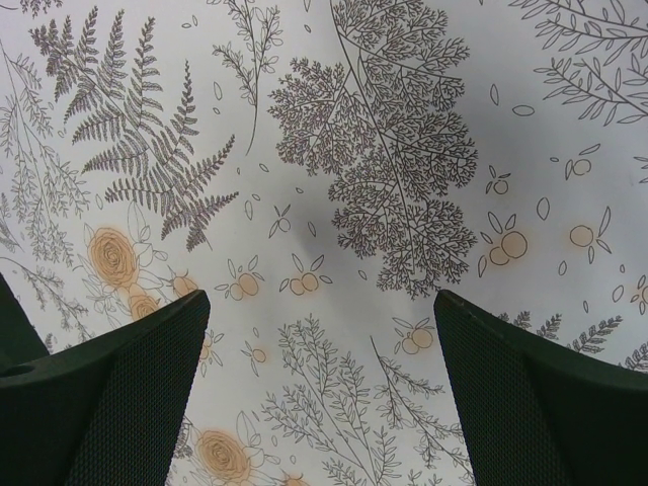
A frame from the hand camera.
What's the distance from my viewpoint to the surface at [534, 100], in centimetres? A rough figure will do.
15
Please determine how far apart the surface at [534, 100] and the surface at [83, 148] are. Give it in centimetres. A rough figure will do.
24
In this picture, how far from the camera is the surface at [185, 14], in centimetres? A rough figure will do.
19
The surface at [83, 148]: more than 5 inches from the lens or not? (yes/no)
yes
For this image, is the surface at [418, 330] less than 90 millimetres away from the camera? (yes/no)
no
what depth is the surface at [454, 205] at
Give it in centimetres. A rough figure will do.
17
